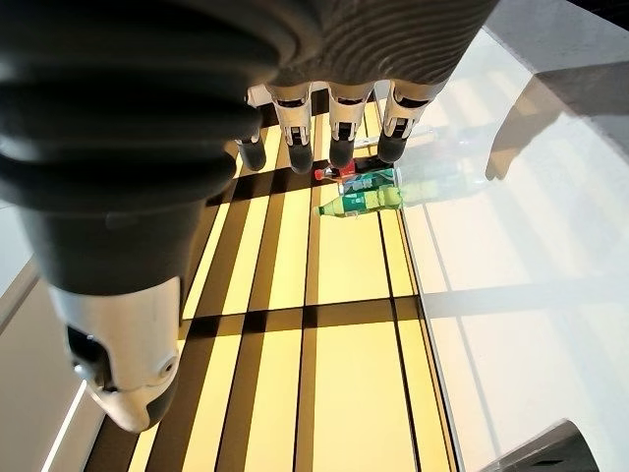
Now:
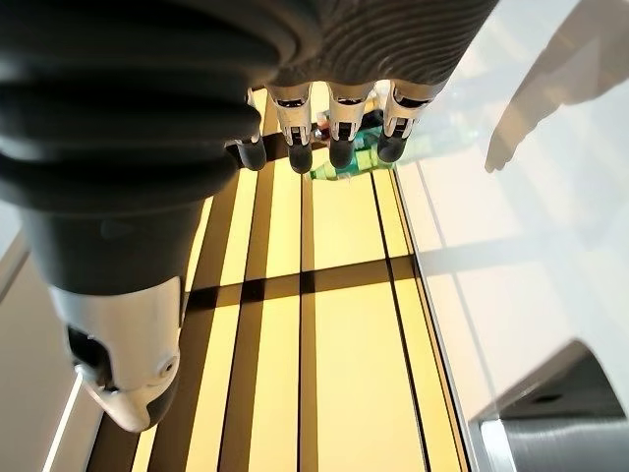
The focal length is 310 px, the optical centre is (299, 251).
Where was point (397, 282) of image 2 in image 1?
[401, 322]
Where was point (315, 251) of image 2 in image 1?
[320, 286]
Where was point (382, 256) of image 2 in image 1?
[386, 295]
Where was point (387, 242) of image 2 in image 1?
[392, 281]
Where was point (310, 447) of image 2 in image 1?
out of view
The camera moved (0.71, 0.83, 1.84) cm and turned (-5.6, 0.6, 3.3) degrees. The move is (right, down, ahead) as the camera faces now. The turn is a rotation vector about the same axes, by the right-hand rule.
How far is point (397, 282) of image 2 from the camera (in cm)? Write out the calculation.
In image 1: (401, 322)
Lens distortion: small
Corrected for the turn = (401, 322) rotated by (5.6, -0.6, -3.3) degrees = (399, 285)
Parallax in y = 285 − 282 = 3 px, too small to triangulate
Estimated depth ≈ 79.8 cm
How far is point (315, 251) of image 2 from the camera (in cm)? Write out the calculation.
In image 1: (320, 286)
Lens distortion: small
Corrected for the turn = (320, 286) rotated by (5.6, -0.6, -3.3) degrees = (318, 254)
Parallax in x = 318 − 315 = 3 px, too small to triangulate
Estimated depth ≈ 91.6 cm
